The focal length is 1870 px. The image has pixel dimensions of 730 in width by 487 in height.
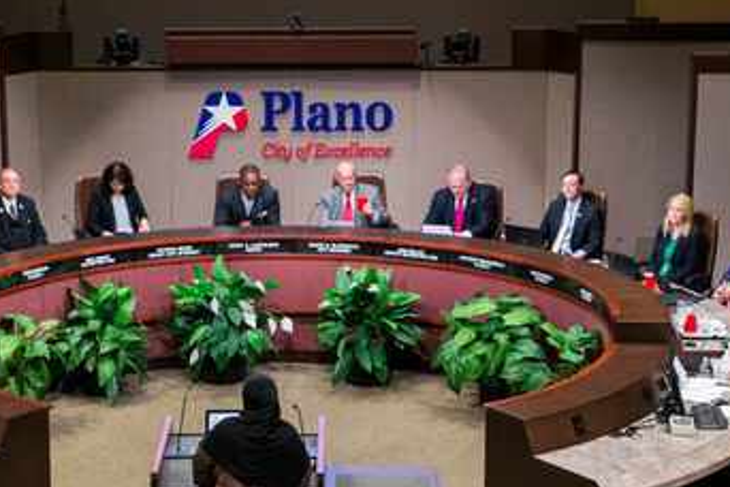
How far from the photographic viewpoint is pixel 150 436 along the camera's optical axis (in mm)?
11399

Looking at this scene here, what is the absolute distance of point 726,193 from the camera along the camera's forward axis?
1430 cm

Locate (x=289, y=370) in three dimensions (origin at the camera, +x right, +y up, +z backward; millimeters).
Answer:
(-533, -892, -13100)

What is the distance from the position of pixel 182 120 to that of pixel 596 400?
7.04 meters

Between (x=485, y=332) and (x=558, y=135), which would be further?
(x=558, y=135)

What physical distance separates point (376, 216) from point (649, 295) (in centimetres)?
336

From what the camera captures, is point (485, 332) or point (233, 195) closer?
point (485, 332)

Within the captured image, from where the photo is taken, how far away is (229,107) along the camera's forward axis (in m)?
15.6

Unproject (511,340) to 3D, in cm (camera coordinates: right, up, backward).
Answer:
(91, -61, -1166)

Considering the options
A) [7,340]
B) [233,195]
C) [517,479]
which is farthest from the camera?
[233,195]

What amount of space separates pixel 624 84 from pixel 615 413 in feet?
20.9

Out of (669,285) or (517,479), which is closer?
(517,479)

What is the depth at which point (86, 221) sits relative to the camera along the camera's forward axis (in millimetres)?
14056

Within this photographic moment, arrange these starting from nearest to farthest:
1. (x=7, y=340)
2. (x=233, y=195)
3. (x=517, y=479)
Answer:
(x=517, y=479), (x=7, y=340), (x=233, y=195)

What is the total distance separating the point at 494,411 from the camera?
9.28m

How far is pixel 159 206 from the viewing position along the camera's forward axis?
1575 centimetres

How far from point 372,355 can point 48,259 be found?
231 cm

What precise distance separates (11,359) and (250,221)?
10.9 feet

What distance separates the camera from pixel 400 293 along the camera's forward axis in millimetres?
12739

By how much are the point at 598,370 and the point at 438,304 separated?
125 inches

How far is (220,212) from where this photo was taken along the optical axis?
1421 cm

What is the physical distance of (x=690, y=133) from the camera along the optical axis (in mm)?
14191

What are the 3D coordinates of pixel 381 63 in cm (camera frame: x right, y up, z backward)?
(13, 148, -1554)
